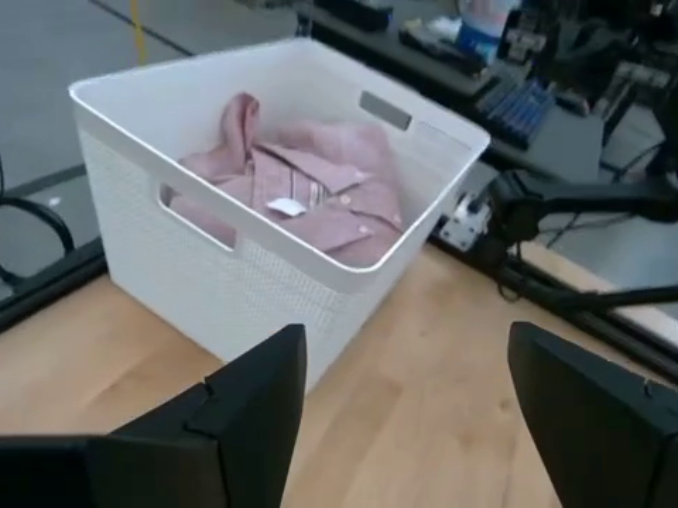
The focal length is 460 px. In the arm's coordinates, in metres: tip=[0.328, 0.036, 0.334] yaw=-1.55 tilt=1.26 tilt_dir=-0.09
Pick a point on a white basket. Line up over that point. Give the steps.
White basket: pixel (228, 294)
Going straight down, the gripper lands: below the image
Offset right in the image ≈ -0.059 m
Offset up in the image ≈ 0.211 m
Image right, in the arm's axes = (cos(yaw), sin(yaw)) = (cos(-1.55), sin(-1.55)) = (0.021, -1.000)
Image up, in the arm's axes = (-sin(yaw), cos(yaw)) = (1.000, 0.021)
Move = offset right × image right + offset up × image up = -0.059 × (0.021, -1.000) + 0.211 × (1.000, 0.021) = (0.210, 0.063) m
Target = tip + move = (0.328, 0.036) + (0.210, 0.063) = (0.538, 0.099) m
Length of the move = √(0.210² + 0.063²) = 0.219 m
Already lined up (within 0.02 m)? 0.219 ≥ 0.02, so no
